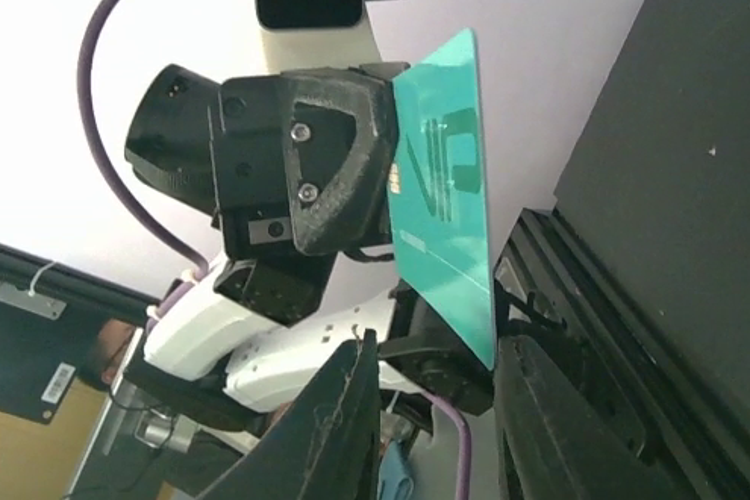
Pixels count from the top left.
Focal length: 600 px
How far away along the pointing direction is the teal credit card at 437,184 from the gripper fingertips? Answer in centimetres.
About 4.3 centimetres along the axis.

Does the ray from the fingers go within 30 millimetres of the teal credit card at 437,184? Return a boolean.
true

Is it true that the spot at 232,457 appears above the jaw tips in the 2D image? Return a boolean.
False.

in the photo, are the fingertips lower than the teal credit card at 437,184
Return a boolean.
True.

